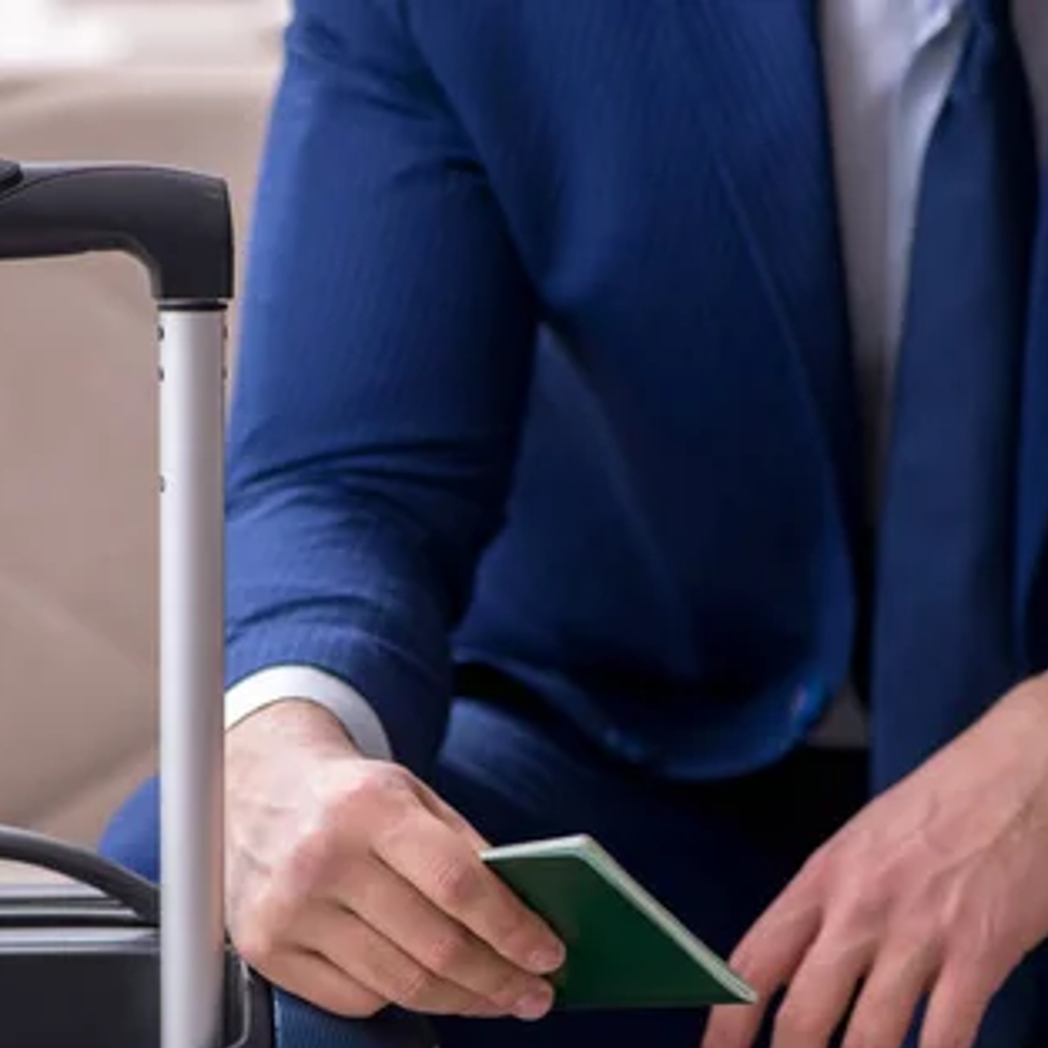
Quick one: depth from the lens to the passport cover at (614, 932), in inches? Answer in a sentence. The passport cover at (614, 932) sits 53in from the camera.
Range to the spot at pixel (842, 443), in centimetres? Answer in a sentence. The depth of the spot at pixel (842, 443) is 175cm.
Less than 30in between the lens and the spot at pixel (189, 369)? no
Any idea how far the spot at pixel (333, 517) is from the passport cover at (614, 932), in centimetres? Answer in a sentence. The Euclidean distance from the spot at pixel (333, 517) to the passport cover at (614, 932) measures 39cm.
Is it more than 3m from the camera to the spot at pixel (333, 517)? no
